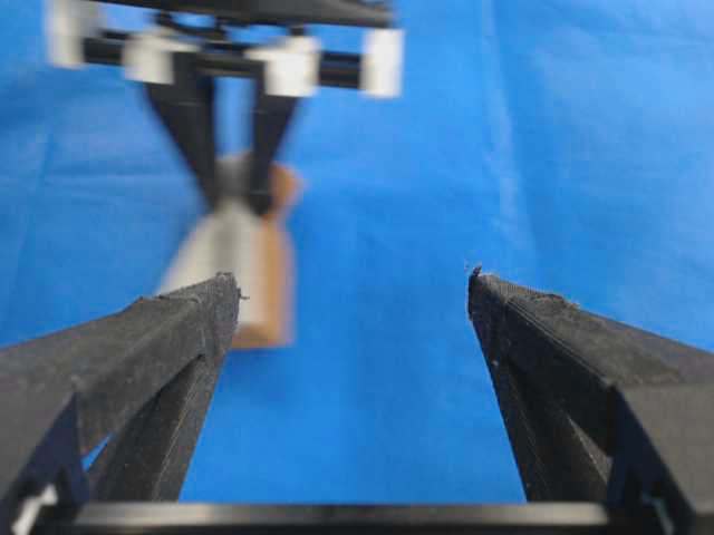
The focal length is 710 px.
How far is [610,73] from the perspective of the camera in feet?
1.374

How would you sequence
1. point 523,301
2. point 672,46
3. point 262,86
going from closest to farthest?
point 523,301 → point 262,86 → point 672,46

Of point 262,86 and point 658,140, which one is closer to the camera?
point 262,86

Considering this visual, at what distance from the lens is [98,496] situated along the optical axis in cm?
12.1

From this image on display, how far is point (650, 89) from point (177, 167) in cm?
27.6

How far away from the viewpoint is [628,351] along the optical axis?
10.5 cm

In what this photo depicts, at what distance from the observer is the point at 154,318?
0.126 m

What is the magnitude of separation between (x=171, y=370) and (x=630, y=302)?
274mm

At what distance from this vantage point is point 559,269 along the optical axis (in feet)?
1.162

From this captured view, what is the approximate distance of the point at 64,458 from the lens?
90mm

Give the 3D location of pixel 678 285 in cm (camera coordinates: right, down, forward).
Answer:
(16.2, 1.1, 34.4)

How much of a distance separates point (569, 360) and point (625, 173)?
0.305 metres

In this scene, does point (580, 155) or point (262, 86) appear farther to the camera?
point (580, 155)

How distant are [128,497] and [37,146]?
343mm

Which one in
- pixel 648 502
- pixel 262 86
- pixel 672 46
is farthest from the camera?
pixel 672 46

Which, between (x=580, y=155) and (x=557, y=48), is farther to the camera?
(x=557, y=48)

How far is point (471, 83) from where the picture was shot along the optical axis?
421 mm

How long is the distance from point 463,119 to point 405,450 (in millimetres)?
195

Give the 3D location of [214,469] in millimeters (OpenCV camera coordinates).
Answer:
(-58, 92, 314)

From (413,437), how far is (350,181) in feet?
0.478

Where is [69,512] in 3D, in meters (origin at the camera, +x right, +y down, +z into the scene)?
(-0.035, 0.032, 0.090)

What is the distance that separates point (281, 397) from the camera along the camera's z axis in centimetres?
32.9

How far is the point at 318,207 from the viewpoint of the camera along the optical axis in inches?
15.03
